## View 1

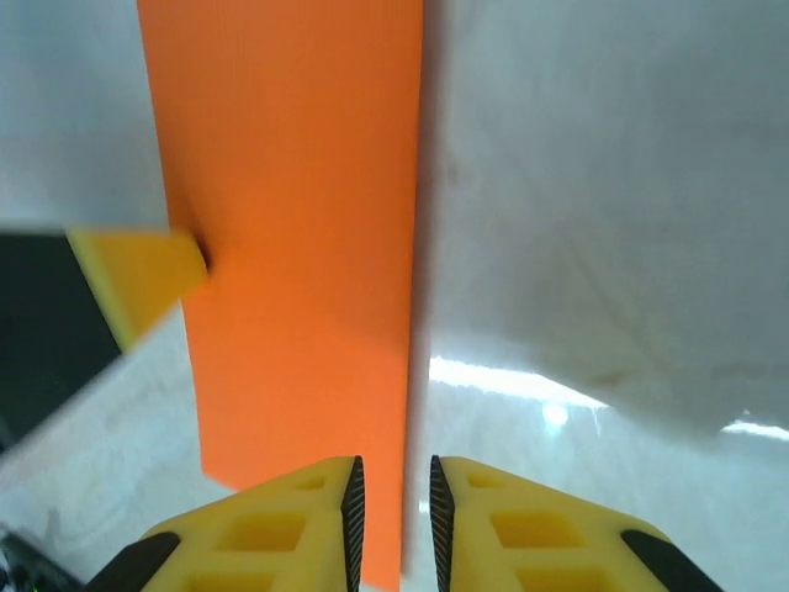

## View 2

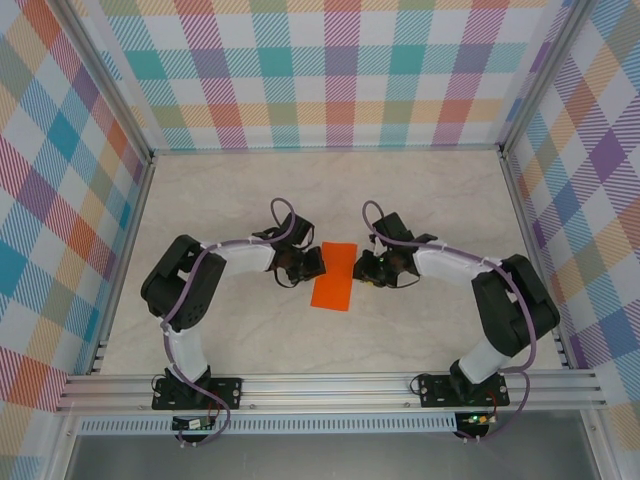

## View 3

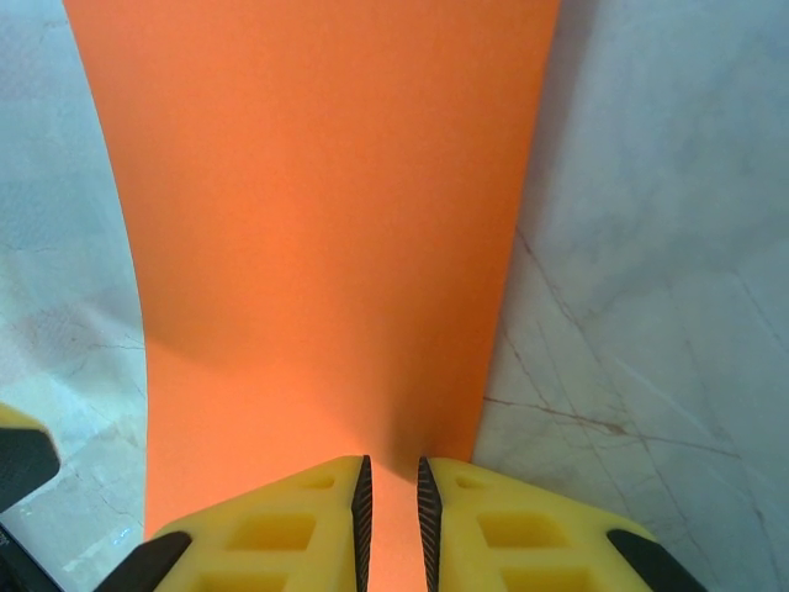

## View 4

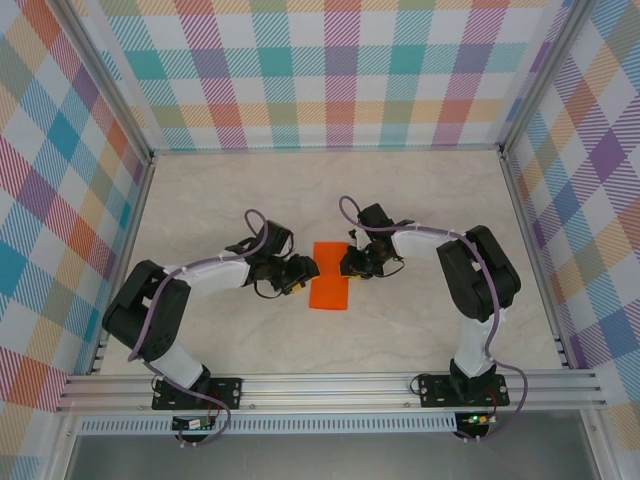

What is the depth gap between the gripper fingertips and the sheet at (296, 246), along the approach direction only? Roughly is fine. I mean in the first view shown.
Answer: Ignoring sideways offset, the sheet at (296, 246) is ahead of the fingertips along the approach axis by 6cm.
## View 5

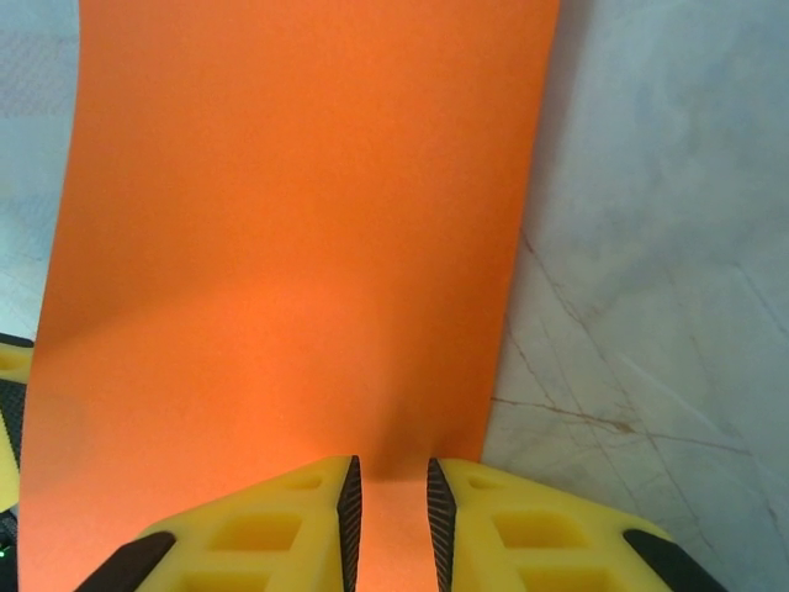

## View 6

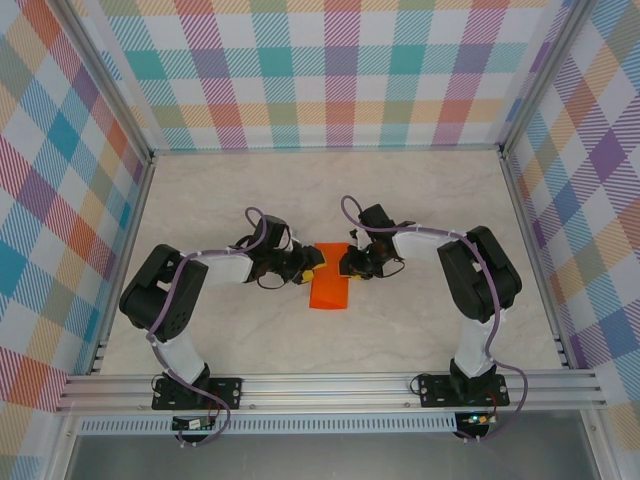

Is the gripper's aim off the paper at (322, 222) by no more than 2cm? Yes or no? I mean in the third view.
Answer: No
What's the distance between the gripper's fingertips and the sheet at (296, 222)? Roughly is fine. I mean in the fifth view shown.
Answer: The distance from the fingertips to the sheet at (296, 222) is 5cm.
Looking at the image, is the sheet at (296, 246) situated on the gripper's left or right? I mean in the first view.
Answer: Aligning the TCP with the sheet at (296, 246) requires a shift to the left.
